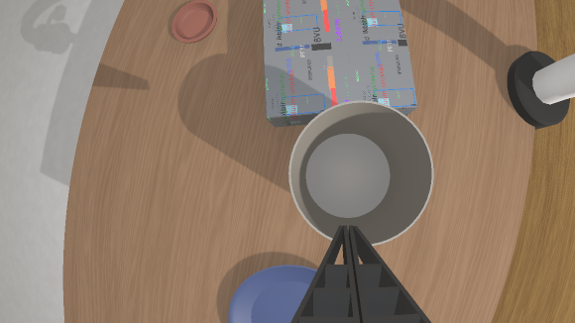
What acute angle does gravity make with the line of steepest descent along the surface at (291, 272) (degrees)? 58
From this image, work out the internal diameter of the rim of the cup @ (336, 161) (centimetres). 8.5
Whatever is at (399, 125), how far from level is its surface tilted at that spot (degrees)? 90
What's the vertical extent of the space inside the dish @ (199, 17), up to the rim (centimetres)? 0.9
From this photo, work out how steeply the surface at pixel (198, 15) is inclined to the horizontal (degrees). 2
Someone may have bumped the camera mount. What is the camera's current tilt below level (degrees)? 82
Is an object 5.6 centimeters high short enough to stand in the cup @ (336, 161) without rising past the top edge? yes
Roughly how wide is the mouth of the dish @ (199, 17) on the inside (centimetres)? 4.8
